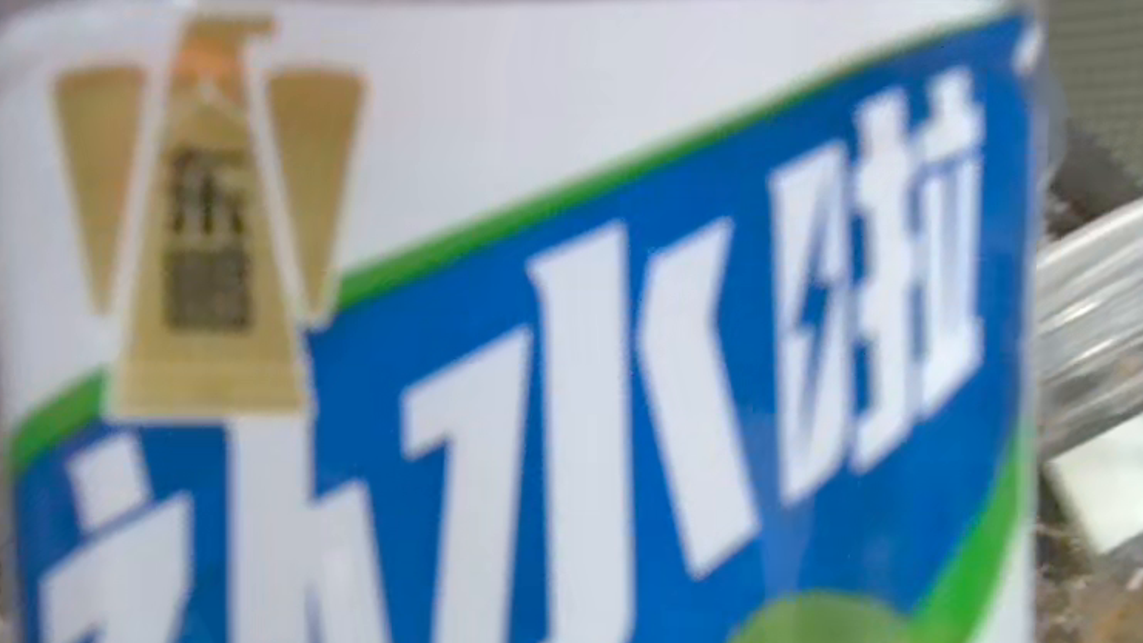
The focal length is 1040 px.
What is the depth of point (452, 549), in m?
0.054
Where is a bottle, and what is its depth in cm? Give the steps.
Location: (511, 40)
Edges: (6, 499), (1023, 499)
Apparent span = 1023 - 6 = 1017 px
Physical span: about 5.7 cm
Depth = focal length * physical span / apparent span = 1040 * 5.7 / 1017 = 5.8 cm
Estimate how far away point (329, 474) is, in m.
0.054
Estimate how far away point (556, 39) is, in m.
0.056
